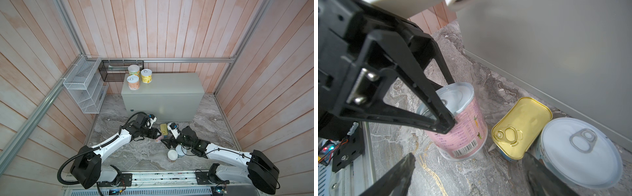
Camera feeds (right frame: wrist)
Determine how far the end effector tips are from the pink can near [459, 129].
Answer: The distance separating the pink can near [459, 129] from the fingertips is 0.025 m.
